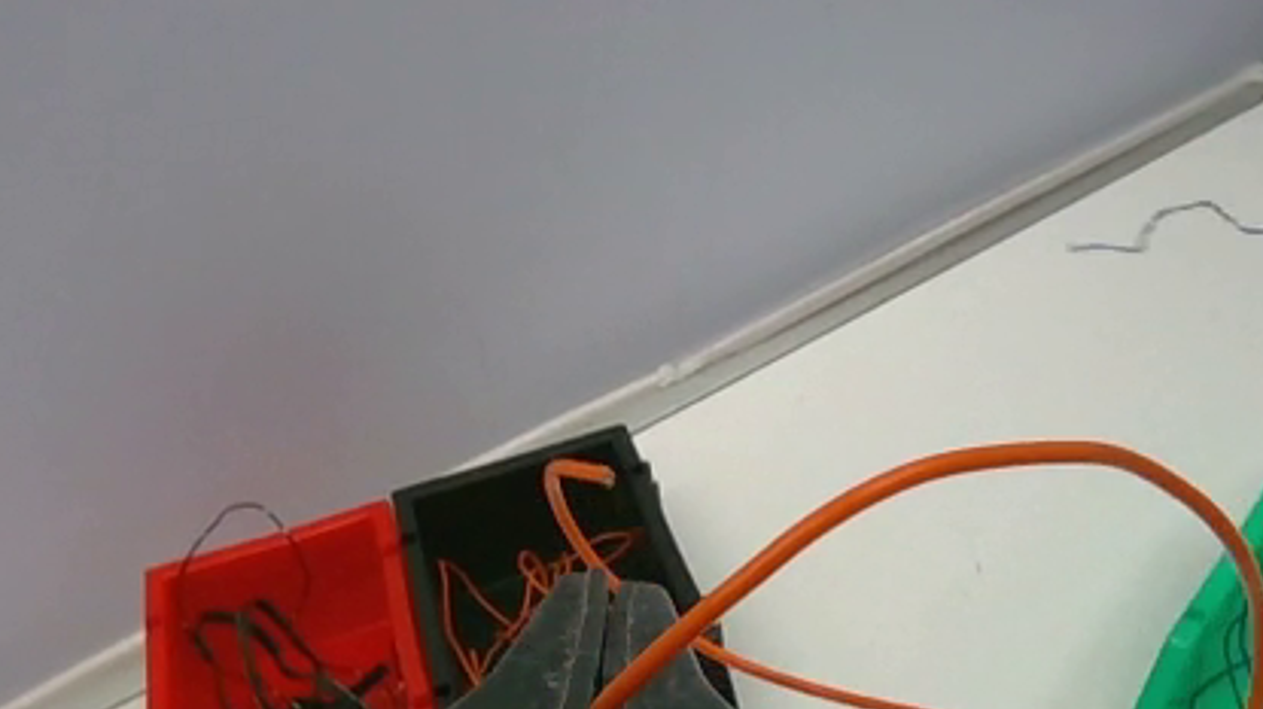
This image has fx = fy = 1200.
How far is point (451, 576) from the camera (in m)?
0.594
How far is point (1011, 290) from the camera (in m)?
0.738
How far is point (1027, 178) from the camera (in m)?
0.819
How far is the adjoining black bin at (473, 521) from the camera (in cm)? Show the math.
Physical size ≈ 11.9 cm
Edge pixels: (414, 601), (660, 502)
Size in the image = sqrt((660 - 414)^2 + (601 - 502)^2) = 265 px
Depth = focal length * physical size / size in the image = 1200 * 11.9 / 265 = 53.9 cm
